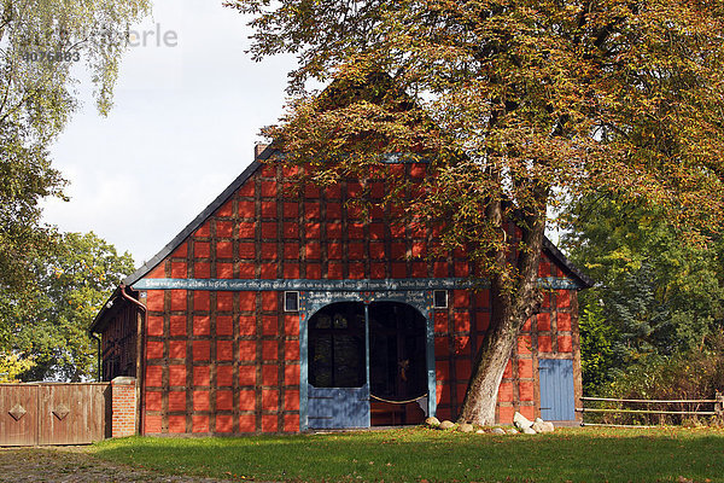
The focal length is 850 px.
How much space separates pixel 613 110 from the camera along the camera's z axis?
19031 millimetres

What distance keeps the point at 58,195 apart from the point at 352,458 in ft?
46.0

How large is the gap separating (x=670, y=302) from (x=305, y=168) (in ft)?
68.1

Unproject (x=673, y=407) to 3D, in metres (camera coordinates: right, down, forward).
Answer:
(7.64, 4.06, 20.94)

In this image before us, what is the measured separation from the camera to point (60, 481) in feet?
40.9

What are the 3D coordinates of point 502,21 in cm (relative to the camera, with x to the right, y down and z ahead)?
(307, -481, 1867)

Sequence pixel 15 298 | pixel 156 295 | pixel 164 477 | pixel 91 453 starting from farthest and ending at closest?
pixel 15 298 > pixel 156 295 > pixel 91 453 > pixel 164 477

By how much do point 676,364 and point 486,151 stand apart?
29.6 feet

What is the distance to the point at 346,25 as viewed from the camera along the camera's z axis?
69.5ft

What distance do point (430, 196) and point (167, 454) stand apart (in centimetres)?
719

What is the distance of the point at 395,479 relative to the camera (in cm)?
1138

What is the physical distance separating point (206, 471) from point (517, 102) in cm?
1055

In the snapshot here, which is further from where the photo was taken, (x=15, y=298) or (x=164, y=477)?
(x=15, y=298)

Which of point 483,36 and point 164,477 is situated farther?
point 483,36

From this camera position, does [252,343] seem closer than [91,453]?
No

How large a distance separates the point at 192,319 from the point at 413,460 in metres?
8.99

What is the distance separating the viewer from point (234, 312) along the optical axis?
21062 mm

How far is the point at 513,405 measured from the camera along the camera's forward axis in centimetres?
2178

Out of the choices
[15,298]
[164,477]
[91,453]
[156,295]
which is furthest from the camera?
[15,298]

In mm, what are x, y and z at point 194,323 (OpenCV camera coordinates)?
(-4076, 1986, 20844)

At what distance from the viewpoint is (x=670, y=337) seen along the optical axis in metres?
34.7

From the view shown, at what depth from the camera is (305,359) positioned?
833 inches

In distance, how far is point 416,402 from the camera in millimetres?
23344
